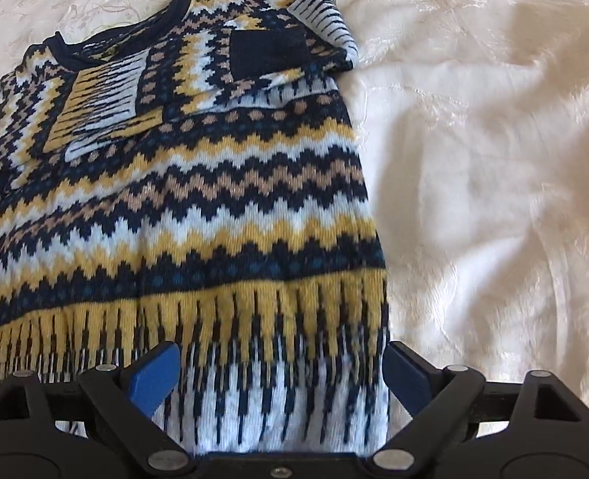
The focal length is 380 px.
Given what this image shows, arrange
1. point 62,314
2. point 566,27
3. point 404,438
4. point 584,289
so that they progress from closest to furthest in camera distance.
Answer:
point 404,438 < point 584,289 < point 62,314 < point 566,27

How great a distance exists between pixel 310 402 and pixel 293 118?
0.186 metres

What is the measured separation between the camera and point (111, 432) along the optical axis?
6.1 cm

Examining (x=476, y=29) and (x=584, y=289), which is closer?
(x=584, y=289)

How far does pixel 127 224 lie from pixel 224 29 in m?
0.214

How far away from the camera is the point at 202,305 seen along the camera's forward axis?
0.662ft

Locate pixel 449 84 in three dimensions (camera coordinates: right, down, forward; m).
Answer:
(0.122, -0.123, 0.267)

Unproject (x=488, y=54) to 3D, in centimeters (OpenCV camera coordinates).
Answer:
(17.0, -16.3, 27.6)

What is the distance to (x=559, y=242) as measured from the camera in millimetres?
192

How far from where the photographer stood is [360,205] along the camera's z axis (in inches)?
8.39

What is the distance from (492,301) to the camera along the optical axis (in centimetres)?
18.8

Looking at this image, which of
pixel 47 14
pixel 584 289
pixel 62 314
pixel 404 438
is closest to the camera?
pixel 404 438

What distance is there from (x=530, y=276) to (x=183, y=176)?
0.215m

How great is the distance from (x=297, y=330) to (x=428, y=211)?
105mm

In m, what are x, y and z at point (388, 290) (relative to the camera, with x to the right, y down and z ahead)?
(0.050, 0.027, 0.200)

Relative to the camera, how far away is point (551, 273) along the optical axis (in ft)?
0.598

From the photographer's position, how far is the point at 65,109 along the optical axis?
0.304 meters

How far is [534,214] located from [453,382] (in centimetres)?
17.7

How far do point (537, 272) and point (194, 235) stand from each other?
0.201 meters

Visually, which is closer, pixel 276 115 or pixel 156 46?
pixel 276 115

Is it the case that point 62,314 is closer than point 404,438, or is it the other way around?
point 404,438

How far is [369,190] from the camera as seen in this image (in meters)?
0.235

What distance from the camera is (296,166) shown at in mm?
231
